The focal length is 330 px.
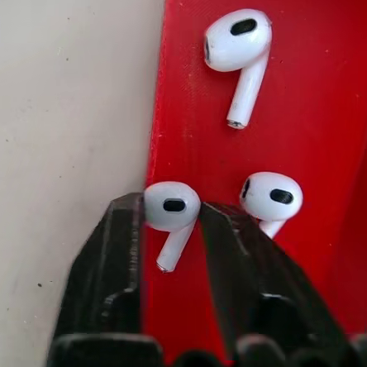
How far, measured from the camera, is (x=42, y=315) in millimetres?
105

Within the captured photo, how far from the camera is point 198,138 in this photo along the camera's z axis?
10.3 centimetres

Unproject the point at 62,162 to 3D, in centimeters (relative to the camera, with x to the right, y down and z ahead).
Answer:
(-3.6, -0.6, 9.5)

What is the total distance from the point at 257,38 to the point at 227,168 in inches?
1.56

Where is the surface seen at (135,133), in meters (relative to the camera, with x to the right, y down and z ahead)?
(-0.014, -0.015, 0.096)

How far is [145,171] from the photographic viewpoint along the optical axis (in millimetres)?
99

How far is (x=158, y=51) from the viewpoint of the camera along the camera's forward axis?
0.299ft

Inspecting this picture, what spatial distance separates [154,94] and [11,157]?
0.152 feet

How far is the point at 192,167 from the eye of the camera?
4.15 inches

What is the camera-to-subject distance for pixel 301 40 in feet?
0.324

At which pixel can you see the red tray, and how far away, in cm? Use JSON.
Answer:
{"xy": [318, 98], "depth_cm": 10.5}

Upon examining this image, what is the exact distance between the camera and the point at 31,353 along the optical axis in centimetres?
10.8

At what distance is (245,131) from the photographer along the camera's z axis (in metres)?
0.105

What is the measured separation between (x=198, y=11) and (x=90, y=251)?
70mm

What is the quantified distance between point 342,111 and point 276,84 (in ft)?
0.078
